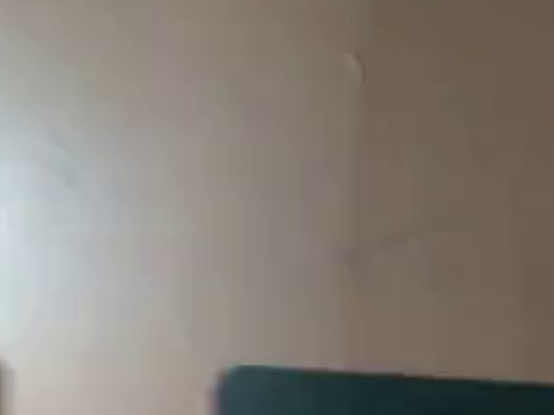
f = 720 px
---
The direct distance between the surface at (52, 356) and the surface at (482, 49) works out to 7.7 inches.
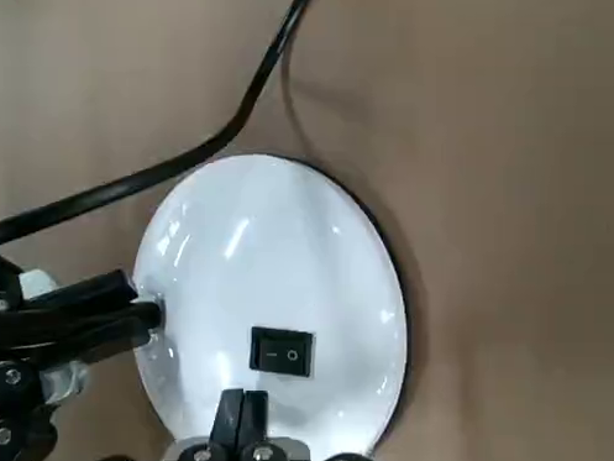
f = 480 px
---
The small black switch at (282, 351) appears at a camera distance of 7.1 inches.
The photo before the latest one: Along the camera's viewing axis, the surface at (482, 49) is 9.7 inches out.
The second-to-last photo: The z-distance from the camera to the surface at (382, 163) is 10.0 inches.
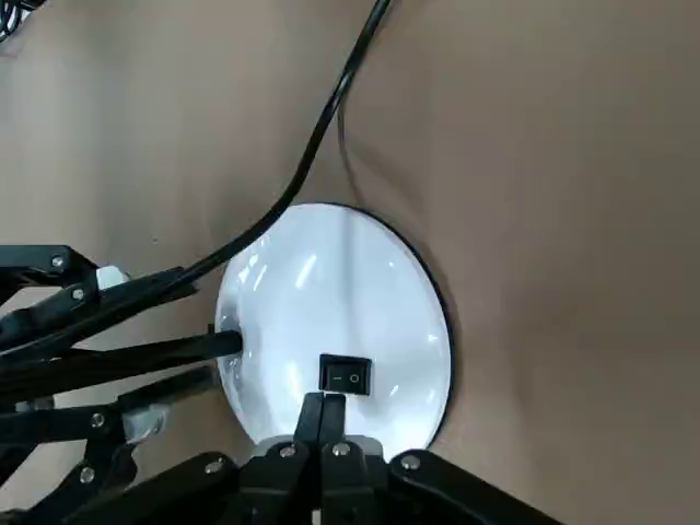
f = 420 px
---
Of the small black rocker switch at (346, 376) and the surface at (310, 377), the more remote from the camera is the surface at (310, 377).
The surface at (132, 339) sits 12.3 inches from the camera.
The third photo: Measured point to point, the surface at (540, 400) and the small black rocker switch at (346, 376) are 2.9 inches apart.
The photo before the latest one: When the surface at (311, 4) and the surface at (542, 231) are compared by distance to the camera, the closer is the surface at (542, 231).
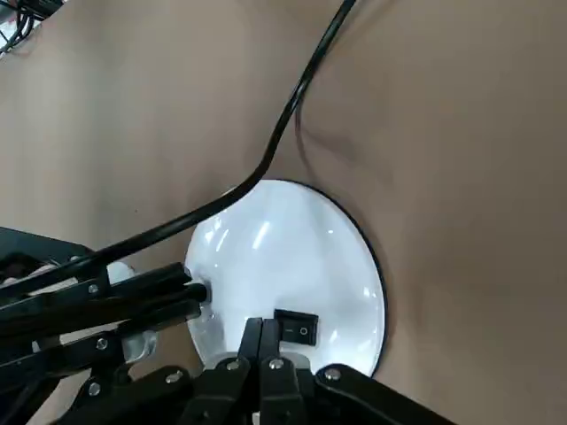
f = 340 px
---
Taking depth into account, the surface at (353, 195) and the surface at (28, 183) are 17.0 inches apart.
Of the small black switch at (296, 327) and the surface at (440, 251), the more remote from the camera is the small black switch at (296, 327).
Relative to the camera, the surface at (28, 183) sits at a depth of 16.6 inches.
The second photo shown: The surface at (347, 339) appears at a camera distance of 6.7 inches.
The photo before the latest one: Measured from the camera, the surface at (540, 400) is 6.0 inches away.
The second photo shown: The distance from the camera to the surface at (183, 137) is 8.9 inches.
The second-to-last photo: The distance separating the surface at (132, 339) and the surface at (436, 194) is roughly 10.0 inches.
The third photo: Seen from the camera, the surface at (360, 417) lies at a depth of 7.3 inches.
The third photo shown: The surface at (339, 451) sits 4.3 inches from the camera.
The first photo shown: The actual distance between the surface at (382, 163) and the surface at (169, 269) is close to 3.5 inches.
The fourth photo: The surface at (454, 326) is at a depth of 5.8 inches.
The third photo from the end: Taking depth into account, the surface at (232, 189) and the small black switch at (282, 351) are 2.6 inches apart.
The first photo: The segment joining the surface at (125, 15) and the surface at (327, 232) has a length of 4.3 inches.
